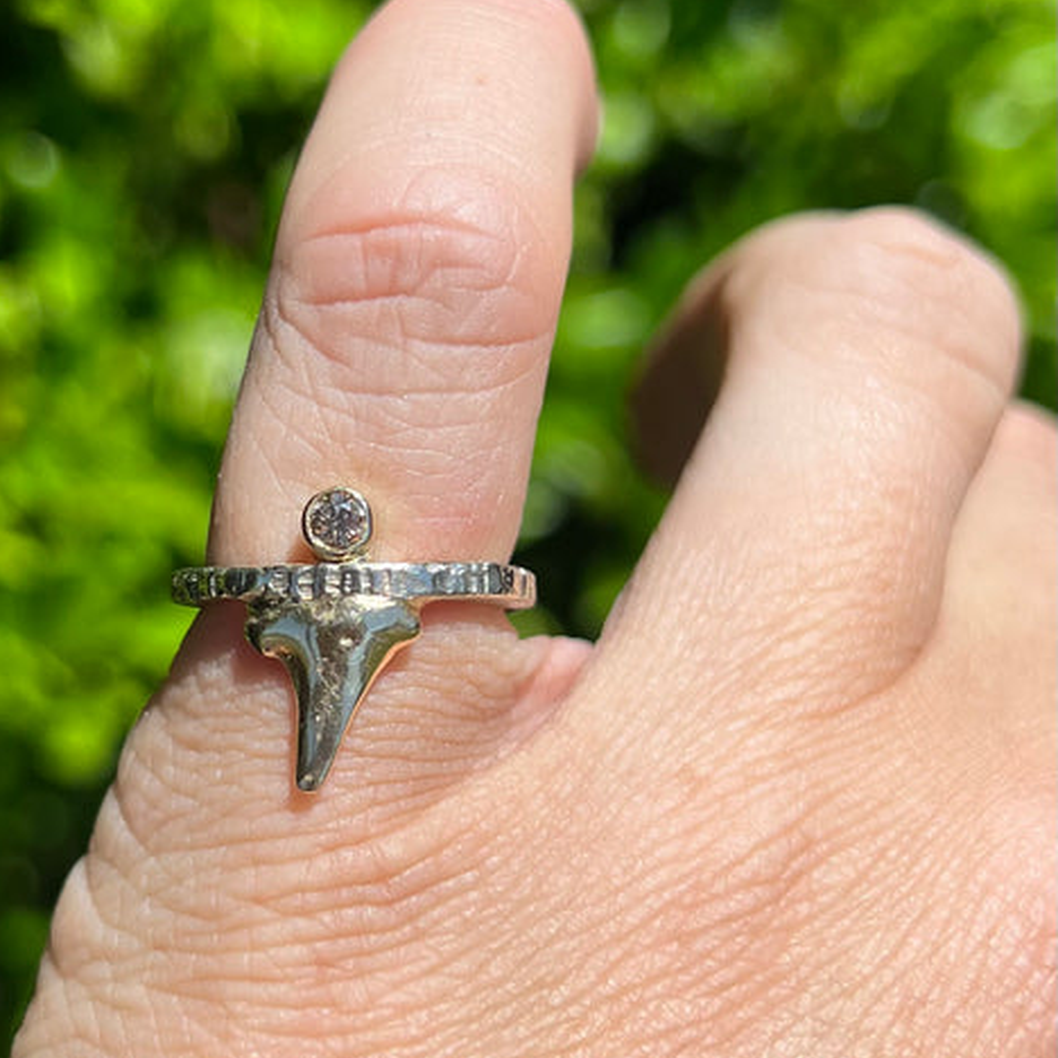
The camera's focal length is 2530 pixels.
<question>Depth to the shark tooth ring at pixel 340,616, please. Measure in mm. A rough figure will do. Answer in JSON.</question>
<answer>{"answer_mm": 134}</answer>
